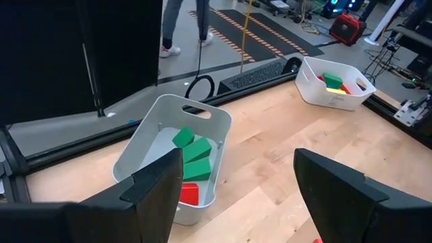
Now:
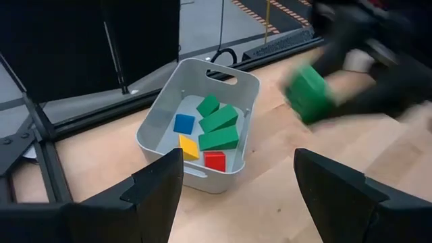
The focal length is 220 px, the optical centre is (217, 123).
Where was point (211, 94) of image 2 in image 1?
[187, 127]
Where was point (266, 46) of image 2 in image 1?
[241, 76]
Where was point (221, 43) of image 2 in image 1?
[200, 69]
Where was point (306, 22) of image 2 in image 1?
[279, 53]
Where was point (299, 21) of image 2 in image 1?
[273, 51]
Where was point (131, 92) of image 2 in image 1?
[108, 115]
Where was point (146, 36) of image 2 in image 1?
[126, 60]
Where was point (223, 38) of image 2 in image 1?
[201, 64]
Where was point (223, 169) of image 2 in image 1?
[196, 202]
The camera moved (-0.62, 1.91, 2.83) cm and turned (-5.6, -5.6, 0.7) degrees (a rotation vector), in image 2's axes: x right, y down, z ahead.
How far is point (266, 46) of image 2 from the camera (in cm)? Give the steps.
Match in image 1: (241, 76)
Lens distortion: small
With the camera's turn undone = (241, 76) rotated by (5.6, 5.6, -0.7) degrees = (263, 52)
Parallax in y = 52 − 46 = 6 px, too small to triangulate
Estimated depth ≈ 110.7 cm
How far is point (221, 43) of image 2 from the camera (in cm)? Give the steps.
Match in image 1: (200, 69)
Lens distortion: small
With the camera's turn undone = (200, 69) rotated by (5.6, 5.6, -0.7) degrees = (221, 46)
Parallax in y = 46 − 43 = 3 px, too small to triangulate
Estimated depth ≈ 221.3 cm
